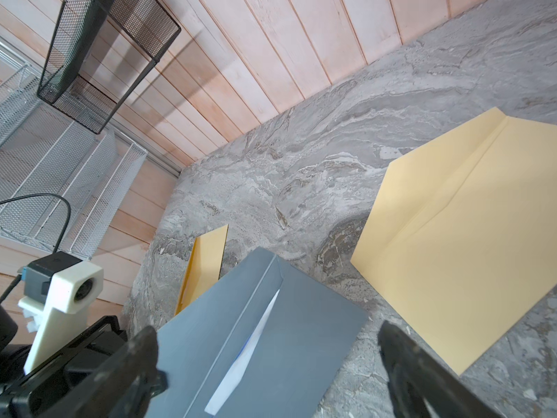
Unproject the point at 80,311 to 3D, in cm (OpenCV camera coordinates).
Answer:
(-17.7, 8.5, 20.4)

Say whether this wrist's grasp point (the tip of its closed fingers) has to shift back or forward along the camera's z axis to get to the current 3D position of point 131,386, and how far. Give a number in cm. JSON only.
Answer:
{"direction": "back", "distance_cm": 1.8}

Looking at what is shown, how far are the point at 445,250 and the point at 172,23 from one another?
0.606 m

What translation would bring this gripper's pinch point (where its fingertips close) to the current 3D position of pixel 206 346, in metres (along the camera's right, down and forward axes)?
(-0.058, 0.057, 0.098)

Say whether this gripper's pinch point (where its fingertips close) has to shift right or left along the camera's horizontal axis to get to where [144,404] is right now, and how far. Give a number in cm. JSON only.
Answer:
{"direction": "left", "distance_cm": 4.6}

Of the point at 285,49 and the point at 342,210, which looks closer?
the point at 342,210

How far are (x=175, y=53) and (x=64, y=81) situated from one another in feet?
0.893

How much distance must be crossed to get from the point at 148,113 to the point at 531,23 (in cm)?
82.3

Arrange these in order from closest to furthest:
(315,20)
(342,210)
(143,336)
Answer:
(143,336), (342,210), (315,20)

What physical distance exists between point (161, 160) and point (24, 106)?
34.9 centimetres

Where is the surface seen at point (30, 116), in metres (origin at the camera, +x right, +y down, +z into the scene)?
(-0.619, -0.215, 0.560)

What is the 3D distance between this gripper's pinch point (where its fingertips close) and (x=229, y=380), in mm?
138

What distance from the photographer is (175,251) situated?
60.6 cm

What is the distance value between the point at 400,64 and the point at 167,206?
29.35 inches

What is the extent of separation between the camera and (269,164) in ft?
1.677

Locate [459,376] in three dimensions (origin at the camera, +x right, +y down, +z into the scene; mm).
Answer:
(146, 126, 194)

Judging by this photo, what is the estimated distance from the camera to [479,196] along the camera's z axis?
24.1 centimetres

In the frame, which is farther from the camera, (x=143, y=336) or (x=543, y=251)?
(x=543, y=251)

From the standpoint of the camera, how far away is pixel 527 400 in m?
0.170

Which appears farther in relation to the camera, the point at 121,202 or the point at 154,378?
the point at 121,202

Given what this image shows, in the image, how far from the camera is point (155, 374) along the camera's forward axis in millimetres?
93

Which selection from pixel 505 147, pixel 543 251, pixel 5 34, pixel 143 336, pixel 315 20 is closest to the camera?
pixel 143 336

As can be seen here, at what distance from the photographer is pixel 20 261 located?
0.529 m

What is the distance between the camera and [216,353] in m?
0.194

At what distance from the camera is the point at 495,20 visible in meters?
0.325

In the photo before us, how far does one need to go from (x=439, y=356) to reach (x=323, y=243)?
0.540 feet

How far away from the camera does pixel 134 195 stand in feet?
2.430
